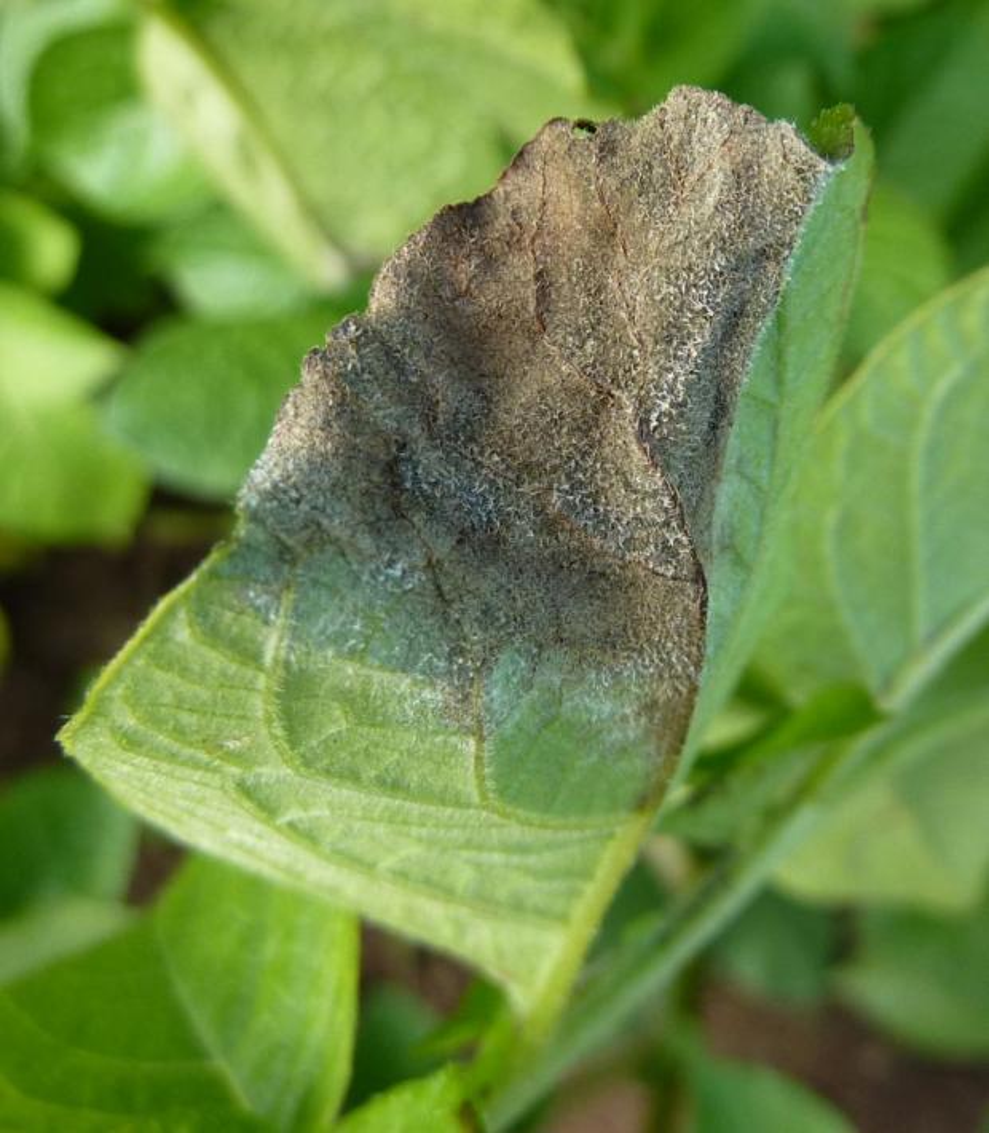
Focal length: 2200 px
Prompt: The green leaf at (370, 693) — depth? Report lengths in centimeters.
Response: 13.0

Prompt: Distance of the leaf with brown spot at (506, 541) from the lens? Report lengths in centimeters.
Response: 12.6

